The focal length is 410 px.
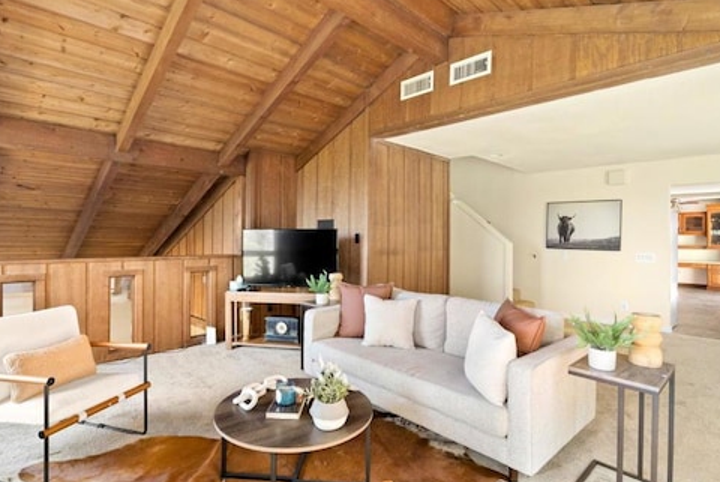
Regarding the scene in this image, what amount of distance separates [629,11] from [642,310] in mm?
4656

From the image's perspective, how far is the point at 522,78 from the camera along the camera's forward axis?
3421mm

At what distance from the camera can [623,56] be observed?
2.92 m

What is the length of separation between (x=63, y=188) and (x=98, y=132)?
119 cm

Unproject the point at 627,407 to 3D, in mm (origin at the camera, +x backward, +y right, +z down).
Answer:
(-3285, 2078, 1293)

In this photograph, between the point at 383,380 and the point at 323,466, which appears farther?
the point at 383,380

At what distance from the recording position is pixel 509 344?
2269 millimetres

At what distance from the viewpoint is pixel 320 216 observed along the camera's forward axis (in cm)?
541

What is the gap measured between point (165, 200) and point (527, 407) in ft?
18.1

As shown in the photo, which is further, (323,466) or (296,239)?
(296,239)

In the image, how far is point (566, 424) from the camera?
2.44 meters

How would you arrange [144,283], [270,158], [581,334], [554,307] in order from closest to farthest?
[581,334] → [144,283] → [270,158] → [554,307]

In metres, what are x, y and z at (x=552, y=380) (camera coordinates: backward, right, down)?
(-2.29, 1.05, 0.76)

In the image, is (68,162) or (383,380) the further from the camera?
(68,162)

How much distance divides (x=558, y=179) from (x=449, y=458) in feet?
18.2

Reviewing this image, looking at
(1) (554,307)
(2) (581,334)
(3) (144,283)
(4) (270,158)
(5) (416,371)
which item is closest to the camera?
(2) (581,334)

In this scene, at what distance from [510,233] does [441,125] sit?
386 cm

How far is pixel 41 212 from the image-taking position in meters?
5.12

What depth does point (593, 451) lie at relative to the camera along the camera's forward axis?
8.47 ft

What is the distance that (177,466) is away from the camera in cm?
231

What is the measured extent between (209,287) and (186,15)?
3.07m

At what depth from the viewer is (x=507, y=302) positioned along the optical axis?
2.84m

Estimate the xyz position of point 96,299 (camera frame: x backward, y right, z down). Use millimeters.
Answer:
(-4063, -2673, 589)
